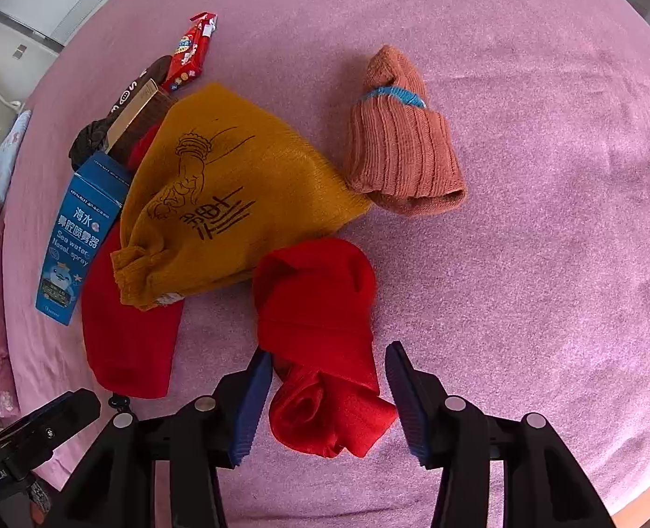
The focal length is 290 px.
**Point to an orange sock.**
(399, 149)

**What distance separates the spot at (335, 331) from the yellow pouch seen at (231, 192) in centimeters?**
7.8 cm.

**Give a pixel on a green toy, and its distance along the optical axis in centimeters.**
Green toy not found.

